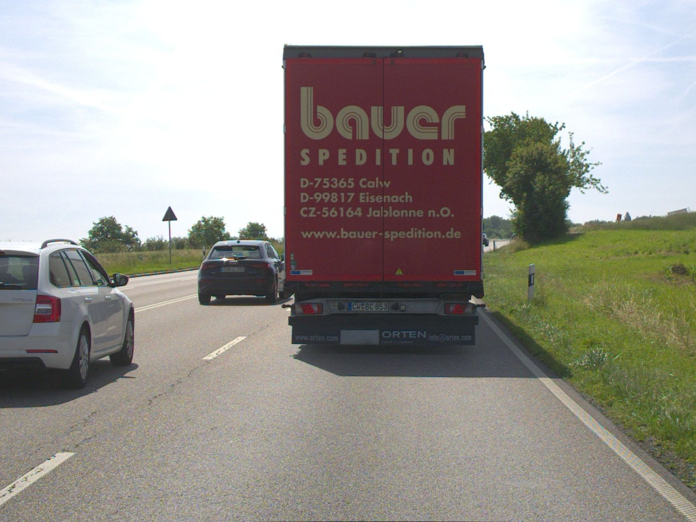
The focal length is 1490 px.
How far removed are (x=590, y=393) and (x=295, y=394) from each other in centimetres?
289

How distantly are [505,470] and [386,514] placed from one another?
1.89 meters

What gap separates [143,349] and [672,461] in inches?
421

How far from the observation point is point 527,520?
8.03m

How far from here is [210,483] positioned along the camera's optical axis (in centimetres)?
924

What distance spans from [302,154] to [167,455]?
8472 millimetres

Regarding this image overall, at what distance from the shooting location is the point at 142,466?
9833 mm

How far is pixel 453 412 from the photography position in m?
12.9

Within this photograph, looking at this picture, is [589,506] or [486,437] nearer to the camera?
[589,506]

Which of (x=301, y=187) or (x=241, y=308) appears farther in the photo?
(x=241, y=308)

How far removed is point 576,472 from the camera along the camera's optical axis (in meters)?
9.64

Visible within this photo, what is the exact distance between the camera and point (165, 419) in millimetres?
12378

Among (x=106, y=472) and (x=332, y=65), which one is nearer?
(x=106, y=472)

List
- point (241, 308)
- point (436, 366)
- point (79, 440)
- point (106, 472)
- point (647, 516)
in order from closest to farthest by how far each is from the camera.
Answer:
point (647, 516), point (106, 472), point (79, 440), point (436, 366), point (241, 308)

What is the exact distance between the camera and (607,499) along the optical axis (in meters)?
8.73

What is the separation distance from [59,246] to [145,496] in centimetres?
622

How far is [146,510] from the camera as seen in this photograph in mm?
8415

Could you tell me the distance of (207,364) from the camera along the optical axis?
17593 mm

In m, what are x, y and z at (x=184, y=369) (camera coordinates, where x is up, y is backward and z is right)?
(-1.22, -16.98, -1.86)

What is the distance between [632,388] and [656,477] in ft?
14.2

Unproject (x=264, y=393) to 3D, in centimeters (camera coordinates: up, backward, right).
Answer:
(-127, -1429, -80)

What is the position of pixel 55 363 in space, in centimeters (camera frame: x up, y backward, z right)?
(-90, -1327, -260)

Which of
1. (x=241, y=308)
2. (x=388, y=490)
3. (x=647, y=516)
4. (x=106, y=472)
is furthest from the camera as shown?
(x=241, y=308)
